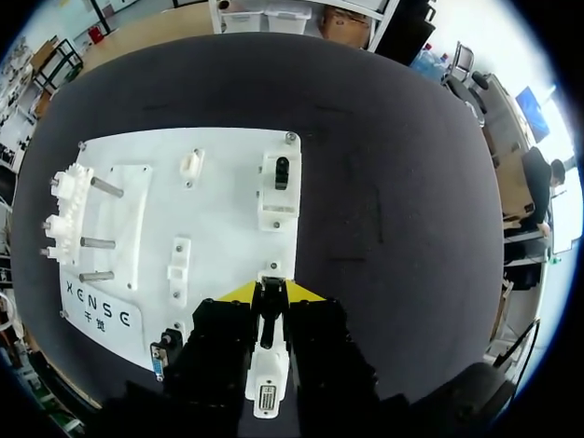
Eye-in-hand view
Q: Estimate how far from the lens the point at (205, 314) is. (in cm) Digits only.
A: 8.2
Q: I'm wondering how far the point at (158, 359) is from the point at (205, 314). (in cm) Digits only.
A: 7.2
Q: camera to the point at (250, 112) longer than camera to the point at (156, 195)? Return a boolean.
A: True
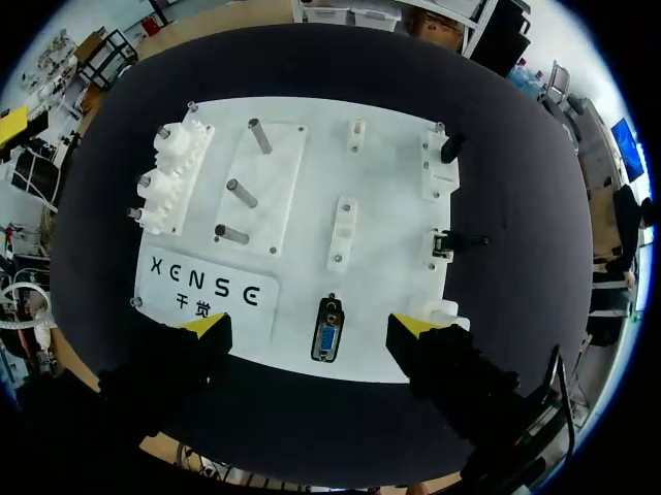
Q: Estimate how far from the lens the point at (331, 417) is. (in cm) Digits only.
A: 15.4
Q: I'm wondering how far the point at (492, 202) is from the point at (441, 287). (in cm) Digits only.
A: 11.5
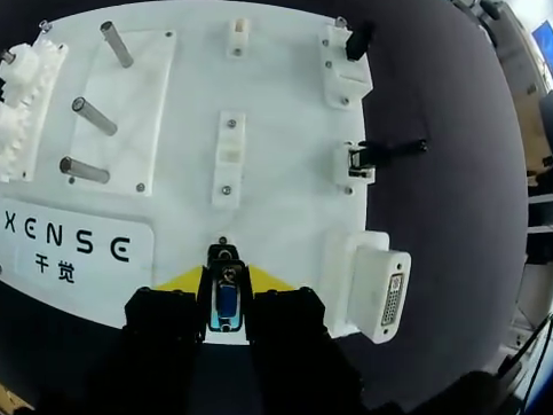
Q: Estimate how far from the lens the point at (301, 169) is. (in cm) Digits only.
A: 15.0
Q: I'm wondering how far the point at (309, 216) is from the point at (167, 181). (in cm) Digits only.
A: 8.9
